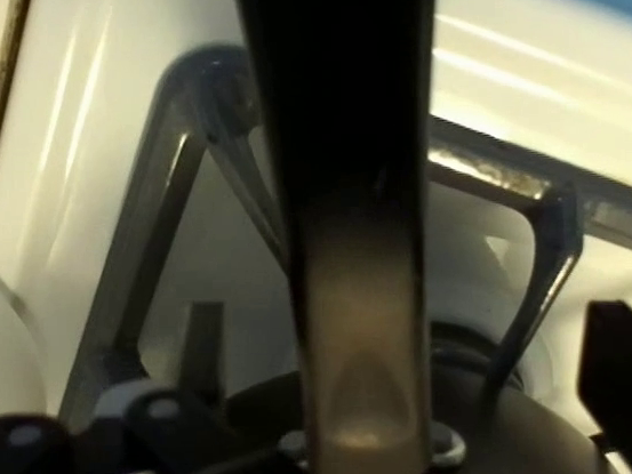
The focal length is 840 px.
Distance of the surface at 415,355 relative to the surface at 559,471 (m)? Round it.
0.11 metres
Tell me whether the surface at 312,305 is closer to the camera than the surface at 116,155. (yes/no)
Yes
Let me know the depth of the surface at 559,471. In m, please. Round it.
0.23 metres
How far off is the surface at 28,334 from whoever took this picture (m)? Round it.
0.28 metres
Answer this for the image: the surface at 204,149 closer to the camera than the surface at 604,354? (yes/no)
No
